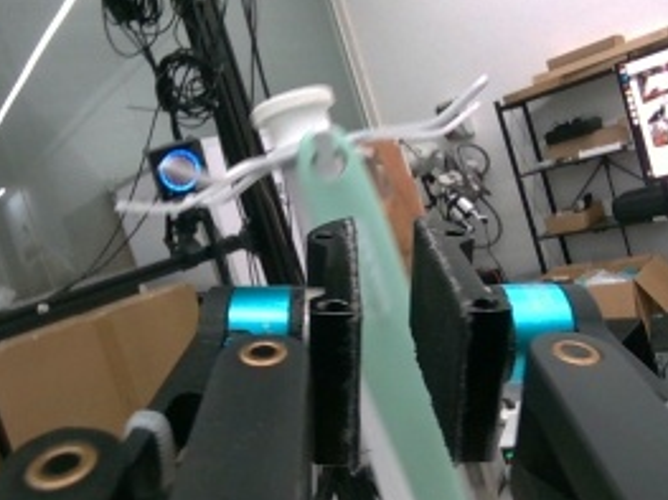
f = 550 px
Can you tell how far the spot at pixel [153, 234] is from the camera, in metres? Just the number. 2.5
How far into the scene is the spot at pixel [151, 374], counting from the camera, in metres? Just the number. 2.0
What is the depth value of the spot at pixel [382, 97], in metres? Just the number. 3.7
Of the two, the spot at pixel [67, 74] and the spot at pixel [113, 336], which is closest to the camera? spot at pixel [113, 336]
